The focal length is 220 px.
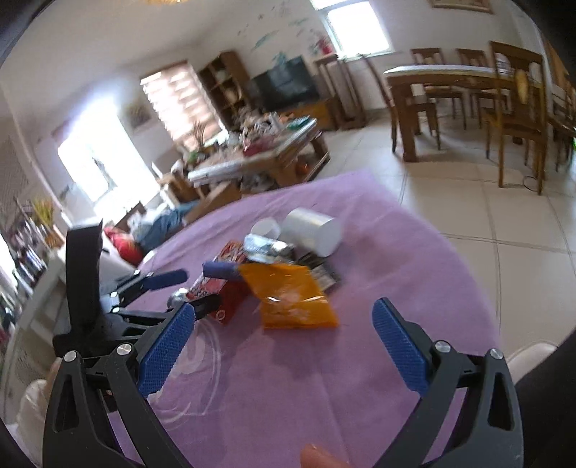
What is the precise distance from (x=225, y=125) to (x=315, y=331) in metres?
4.543

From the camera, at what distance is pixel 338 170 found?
1.985 m

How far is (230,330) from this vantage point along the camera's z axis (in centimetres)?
19.0

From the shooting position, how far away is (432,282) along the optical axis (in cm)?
13.5

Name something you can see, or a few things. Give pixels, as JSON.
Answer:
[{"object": "wooden table", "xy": [450, 83]}]

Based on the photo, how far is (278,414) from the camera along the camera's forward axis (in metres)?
0.114

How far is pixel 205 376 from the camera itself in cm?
16.0

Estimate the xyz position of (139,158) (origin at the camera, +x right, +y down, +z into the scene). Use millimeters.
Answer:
(-2322, -1328, 2815)

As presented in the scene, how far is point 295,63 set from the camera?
2.514m

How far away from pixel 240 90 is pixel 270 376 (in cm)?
426.8

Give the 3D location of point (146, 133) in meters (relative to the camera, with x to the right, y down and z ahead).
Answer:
(-2.266, -1.766, 2.813)

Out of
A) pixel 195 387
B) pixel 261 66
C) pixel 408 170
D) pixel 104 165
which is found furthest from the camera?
pixel 261 66

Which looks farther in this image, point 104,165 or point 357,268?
point 104,165

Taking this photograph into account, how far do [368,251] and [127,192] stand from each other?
12.006ft

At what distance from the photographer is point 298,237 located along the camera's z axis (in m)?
0.206

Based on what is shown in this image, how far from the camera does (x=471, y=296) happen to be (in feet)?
0.358

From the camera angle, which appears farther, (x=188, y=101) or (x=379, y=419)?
(x=188, y=101)

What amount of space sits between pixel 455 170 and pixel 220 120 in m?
4.047
